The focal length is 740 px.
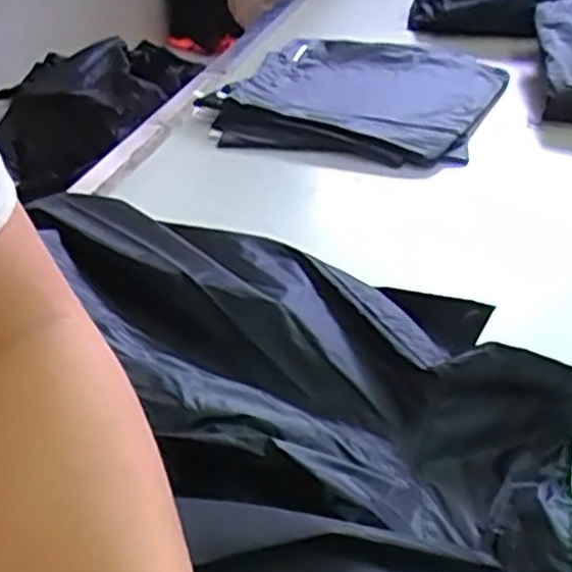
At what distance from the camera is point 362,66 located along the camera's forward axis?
3.398 ft

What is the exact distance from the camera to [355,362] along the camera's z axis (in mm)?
499

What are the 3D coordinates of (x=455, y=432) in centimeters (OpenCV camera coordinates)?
(10.5, 9.1, 45.4)

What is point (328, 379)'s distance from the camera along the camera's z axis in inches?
19.37

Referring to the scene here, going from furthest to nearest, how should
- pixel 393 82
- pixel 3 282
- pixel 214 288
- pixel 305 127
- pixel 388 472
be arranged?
pixel 393 82, pixel 305 127, pixel 214 288, pixel 388 472, pixel 3 282

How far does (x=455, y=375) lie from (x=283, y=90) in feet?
2.030

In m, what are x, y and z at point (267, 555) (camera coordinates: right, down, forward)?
(-0.008, 0.121, 0.325)

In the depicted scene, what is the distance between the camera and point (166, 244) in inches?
23.71

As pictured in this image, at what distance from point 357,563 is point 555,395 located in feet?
0.629

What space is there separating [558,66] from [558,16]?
13.3cm

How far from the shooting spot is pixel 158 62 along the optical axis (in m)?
1.869

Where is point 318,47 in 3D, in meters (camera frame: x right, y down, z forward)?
(0.047, -0.349, 1.104)

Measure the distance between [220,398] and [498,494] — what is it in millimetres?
170

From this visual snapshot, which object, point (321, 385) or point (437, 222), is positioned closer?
point (321, 385)

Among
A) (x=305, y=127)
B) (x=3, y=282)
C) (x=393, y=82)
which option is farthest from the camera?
(x=393, y=82)

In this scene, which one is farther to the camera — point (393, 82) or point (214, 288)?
point (393, 82)

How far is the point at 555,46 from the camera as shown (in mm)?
972

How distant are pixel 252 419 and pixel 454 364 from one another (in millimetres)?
136

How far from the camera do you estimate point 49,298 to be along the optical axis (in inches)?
10.64

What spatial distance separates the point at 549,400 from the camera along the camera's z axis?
457 millimetres

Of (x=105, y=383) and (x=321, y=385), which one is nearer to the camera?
(x=105, y=383)

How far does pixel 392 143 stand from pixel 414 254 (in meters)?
0.308

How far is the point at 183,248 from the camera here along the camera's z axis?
0.598 meters
